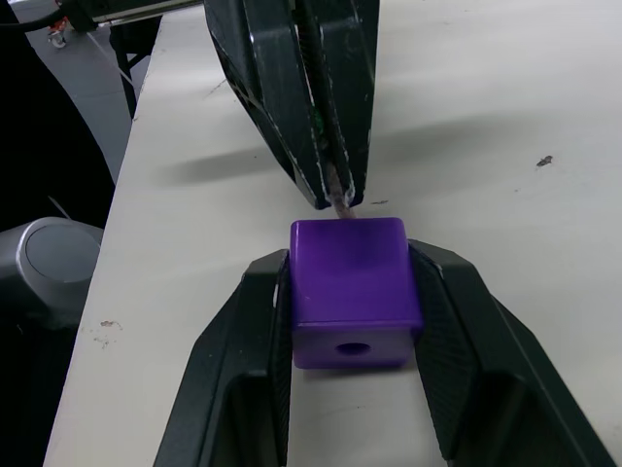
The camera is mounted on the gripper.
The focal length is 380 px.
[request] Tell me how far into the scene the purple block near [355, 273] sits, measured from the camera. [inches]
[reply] roughly 3.3 in
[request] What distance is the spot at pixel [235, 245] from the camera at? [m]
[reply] roughly 0.126 m
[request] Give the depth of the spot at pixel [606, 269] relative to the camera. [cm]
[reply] roughly 10.6 cm
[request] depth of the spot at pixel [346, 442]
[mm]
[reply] roughly 87 mm
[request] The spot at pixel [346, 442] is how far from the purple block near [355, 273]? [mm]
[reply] roughly 40 mm
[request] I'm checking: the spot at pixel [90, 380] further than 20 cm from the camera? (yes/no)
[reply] no
